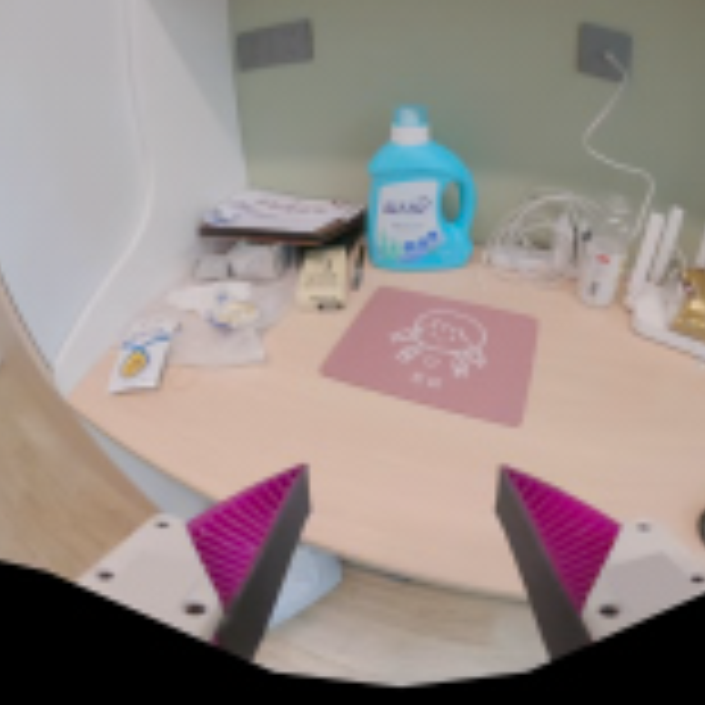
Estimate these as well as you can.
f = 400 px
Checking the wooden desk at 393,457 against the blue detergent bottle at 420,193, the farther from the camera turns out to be the blue detergent bottle.
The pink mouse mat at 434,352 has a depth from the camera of 0.53 metres.
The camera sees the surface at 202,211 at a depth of 0.73 metres.
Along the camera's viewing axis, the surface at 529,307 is 0.58 metres out.
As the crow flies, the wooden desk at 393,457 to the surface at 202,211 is 0.61 metres.
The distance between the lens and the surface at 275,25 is 0.55 metres.
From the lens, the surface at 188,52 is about 0.53 metres away.
